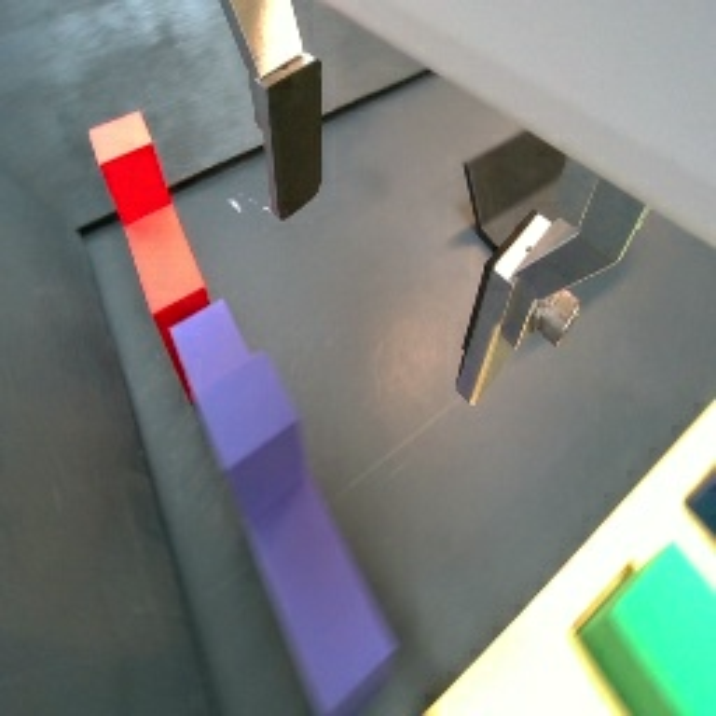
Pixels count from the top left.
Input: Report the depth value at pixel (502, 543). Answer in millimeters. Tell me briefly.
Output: The range from the camera to pixel (502, 543) is 241 millimetres.
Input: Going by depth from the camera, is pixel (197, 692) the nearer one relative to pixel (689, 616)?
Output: No
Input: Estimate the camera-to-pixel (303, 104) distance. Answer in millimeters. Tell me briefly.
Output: Looking through the camera, pixel (303, 104) is about 118 millimetres away.
